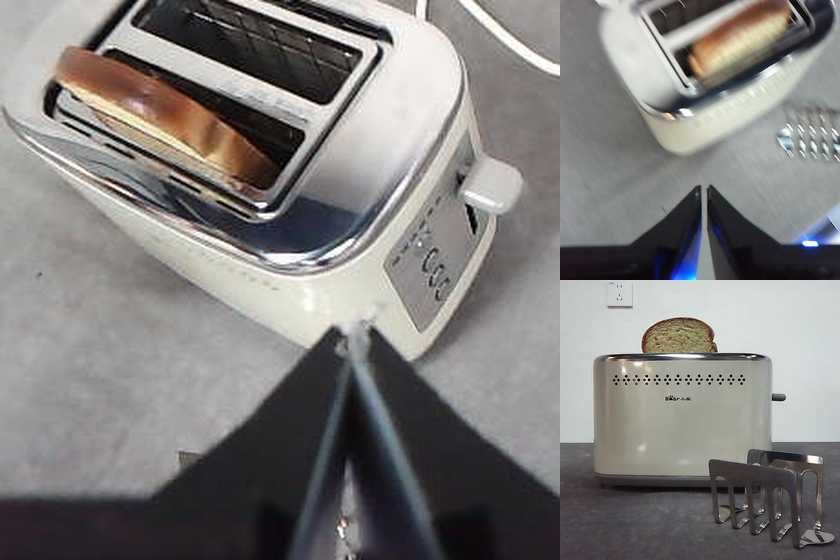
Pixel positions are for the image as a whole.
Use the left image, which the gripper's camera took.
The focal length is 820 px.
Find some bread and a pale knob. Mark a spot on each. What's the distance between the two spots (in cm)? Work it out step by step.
Bread: pixel (170, 119), depth ~ 35.4 cm
Pale knob: pixel (489, 185), depth ~ 40.7 cm
Offset across the image ~ 14.8 cm
Depth offset = 40.7 - 35.4 = 5.3 cm
Total distance = sqrt(offset across the image**2 + depth offset**2) = sqrt(14.8**2 + 5.3**2) = 15.7 cm
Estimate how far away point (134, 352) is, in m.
0.56
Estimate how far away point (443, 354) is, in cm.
51.1
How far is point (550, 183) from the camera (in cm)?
54.9
